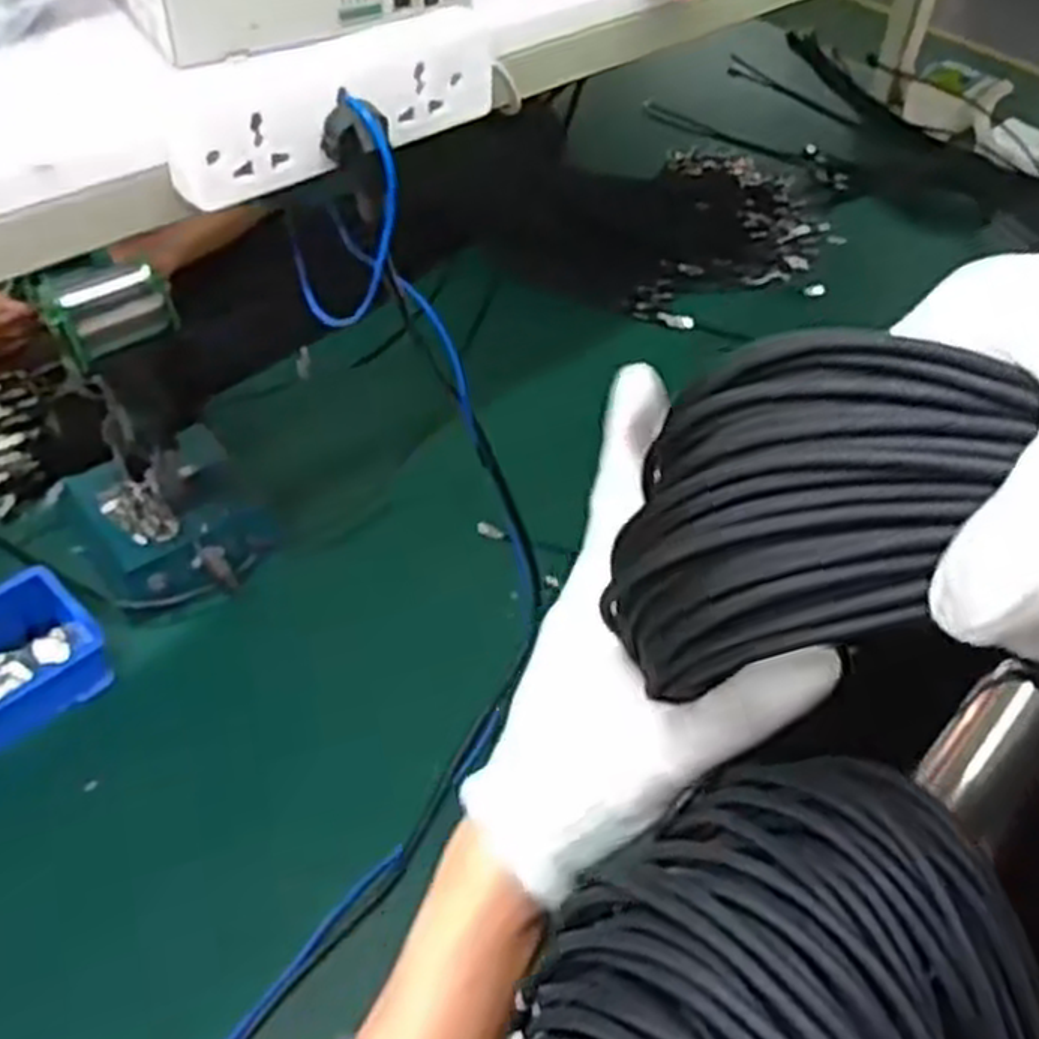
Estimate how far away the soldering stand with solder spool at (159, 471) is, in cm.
85.1
